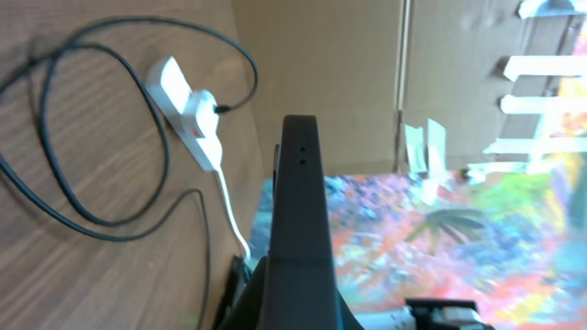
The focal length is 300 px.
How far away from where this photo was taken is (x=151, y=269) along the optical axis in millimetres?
364

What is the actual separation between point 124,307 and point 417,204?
99.2 centimetres

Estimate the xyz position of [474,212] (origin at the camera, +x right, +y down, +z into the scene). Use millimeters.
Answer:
(658, 171, 1080)

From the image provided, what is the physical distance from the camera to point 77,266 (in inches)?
10.15

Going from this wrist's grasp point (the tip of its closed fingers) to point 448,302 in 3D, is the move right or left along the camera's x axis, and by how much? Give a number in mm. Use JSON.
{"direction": "right", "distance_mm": 283}

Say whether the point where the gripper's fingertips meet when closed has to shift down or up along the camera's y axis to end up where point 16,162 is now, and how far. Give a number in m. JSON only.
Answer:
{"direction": "up", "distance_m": 0.036}

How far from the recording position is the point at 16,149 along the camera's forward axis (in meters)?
0.21

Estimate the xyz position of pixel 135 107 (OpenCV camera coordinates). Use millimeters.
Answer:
(-188, -68, 351)

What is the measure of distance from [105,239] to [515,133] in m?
1.07

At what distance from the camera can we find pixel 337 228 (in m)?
1.17

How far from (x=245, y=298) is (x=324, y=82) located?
2.748 feet

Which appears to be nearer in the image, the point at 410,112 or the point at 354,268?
the point at 410,112

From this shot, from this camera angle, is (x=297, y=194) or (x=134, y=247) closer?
(x=297, y=194)

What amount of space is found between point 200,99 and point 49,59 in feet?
0.63

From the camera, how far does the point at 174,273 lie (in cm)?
41.2

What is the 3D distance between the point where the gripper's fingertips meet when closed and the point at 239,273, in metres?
0.58

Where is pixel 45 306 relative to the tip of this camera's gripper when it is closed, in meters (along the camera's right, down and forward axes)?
(-0.191, 0.075, 0.133)

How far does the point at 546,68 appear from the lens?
0.79 meters

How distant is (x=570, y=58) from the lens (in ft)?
2.55

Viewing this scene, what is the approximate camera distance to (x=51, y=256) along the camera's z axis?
235 mm

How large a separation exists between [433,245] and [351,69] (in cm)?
79.3

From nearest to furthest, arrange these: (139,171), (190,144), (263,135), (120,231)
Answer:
(120,231) → (139,171) → (190,144) → (263,135)

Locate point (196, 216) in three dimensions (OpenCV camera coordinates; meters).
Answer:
(-0.162, 0.085, 0.493)

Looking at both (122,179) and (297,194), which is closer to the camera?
(297,194)

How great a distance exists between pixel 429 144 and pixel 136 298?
2.900 ft

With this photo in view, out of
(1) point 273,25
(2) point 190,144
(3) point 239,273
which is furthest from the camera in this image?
(1) point 273,25

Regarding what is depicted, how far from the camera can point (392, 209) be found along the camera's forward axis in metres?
1.10
